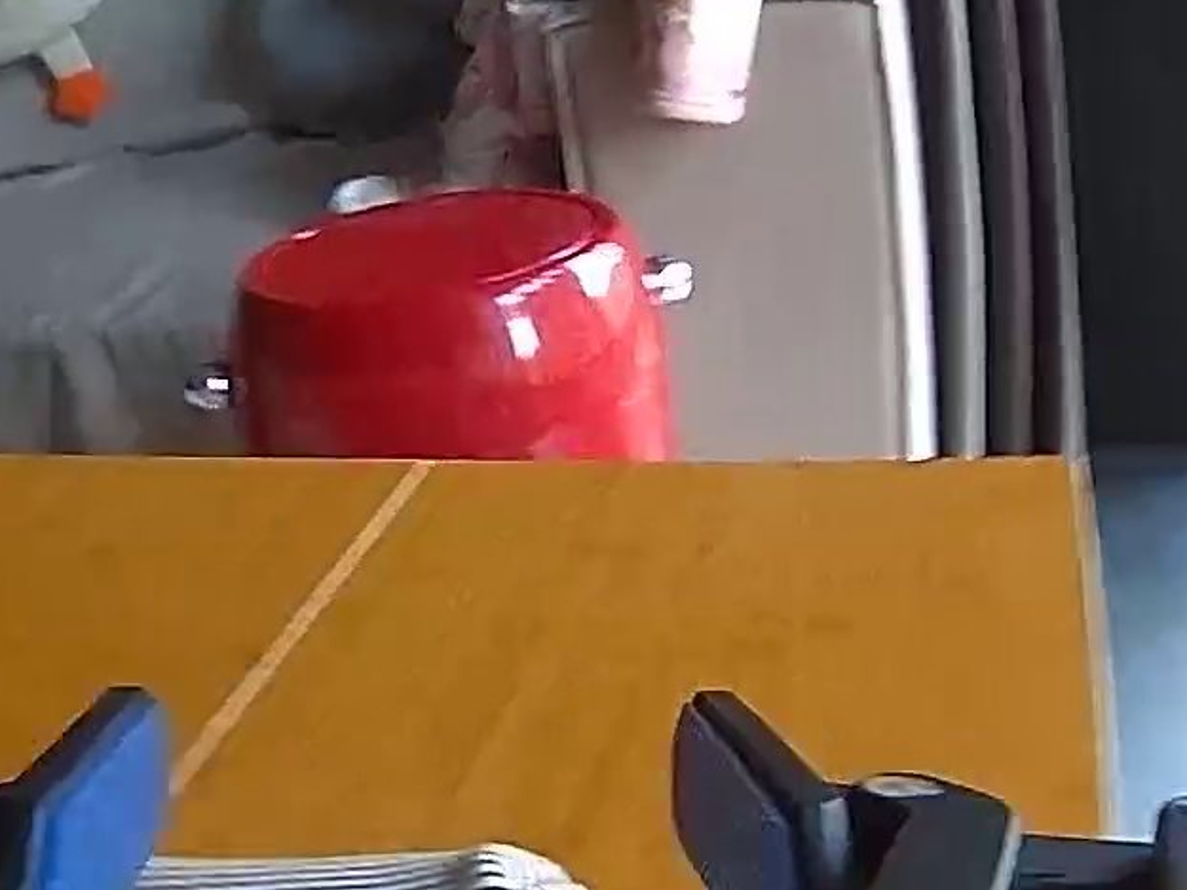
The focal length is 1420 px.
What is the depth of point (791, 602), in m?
0.454
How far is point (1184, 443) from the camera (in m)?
1.432
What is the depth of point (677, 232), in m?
0.982
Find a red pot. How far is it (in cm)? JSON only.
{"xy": [466, 321], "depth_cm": 74.5}
